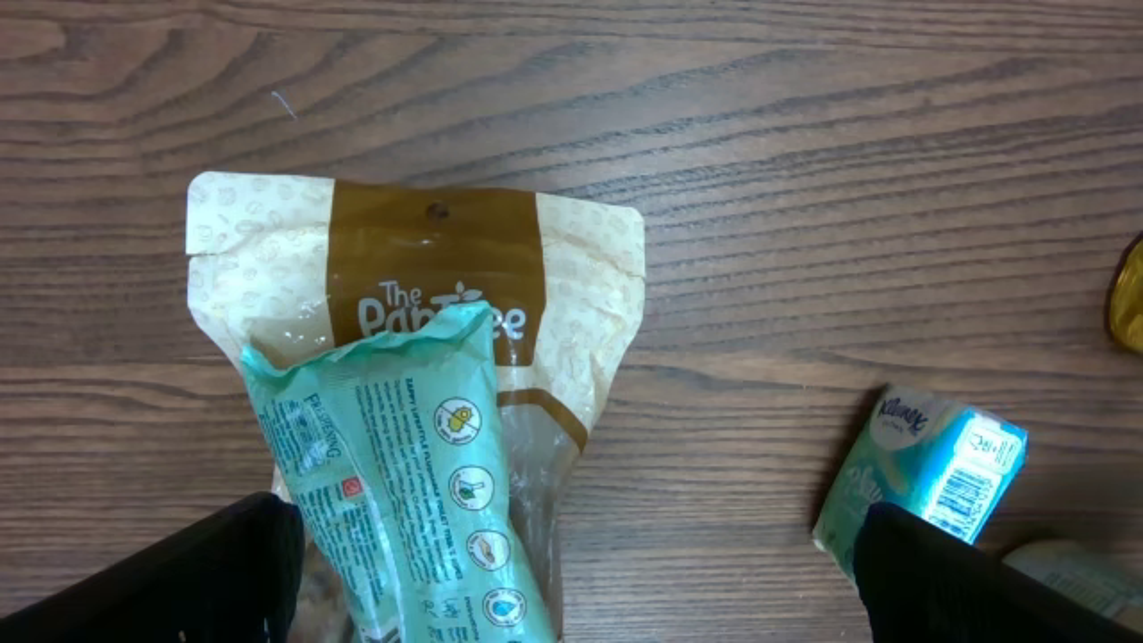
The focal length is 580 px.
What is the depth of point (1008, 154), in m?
0.237
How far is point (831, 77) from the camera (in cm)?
22.8
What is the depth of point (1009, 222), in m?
0.240
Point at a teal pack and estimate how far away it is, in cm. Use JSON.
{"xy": [934, 461], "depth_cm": 19.4}
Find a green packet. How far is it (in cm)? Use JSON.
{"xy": [379, 417], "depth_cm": 15.8}
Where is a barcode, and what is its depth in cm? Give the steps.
Pixel: (967, 493)
Edge pixels: (942, 488), (984, 512)
Span in the image = sqrt((984 - 942)^2 + (512 - 488)^2) = 48 px
Physical span ≈ 1.5 cm
Distance from the camera = focal length * physical span / span in the image = 580 * 1.5 / 48 = 18.1 cm
